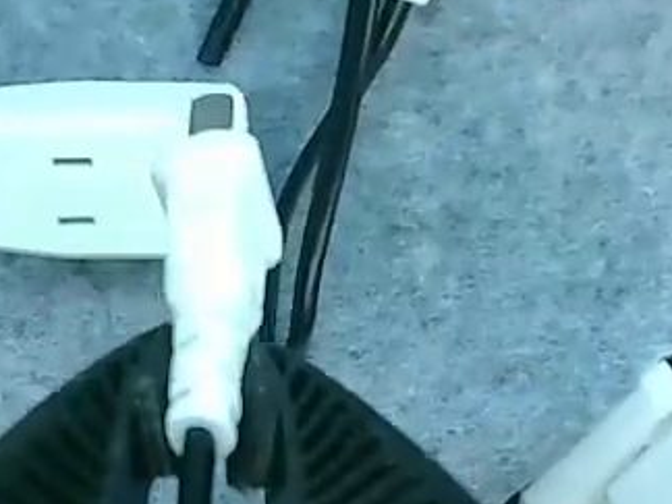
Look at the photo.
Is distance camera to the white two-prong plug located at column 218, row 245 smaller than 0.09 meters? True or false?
false

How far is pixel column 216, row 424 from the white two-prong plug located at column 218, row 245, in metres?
0.023 meters

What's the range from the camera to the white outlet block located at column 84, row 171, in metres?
0.161 meters

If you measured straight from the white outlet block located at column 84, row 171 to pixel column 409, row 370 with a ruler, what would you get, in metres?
0.094 meters

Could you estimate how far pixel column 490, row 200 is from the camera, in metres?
0.199 meters

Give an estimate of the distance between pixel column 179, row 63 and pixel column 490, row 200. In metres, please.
0.072 meters

